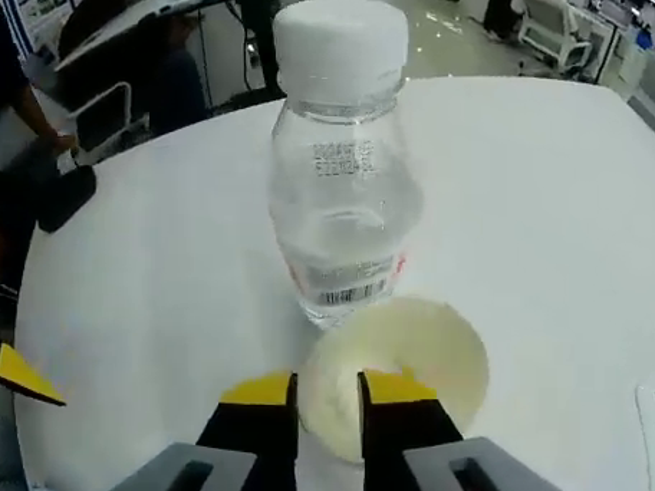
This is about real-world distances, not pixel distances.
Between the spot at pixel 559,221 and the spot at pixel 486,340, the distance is fifteen centimetres.
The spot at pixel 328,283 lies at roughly eleven centimetres from the camera.
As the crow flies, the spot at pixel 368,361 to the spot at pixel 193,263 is seventeen centimetres.
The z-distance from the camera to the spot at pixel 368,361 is eleven centimetres.
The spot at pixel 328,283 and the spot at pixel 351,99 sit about seven centimetres from each other.
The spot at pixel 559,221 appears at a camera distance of twenty-three centimetres.
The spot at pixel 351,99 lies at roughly six centimetres from the camera.
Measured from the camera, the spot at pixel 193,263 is twenty-two centimetres away.
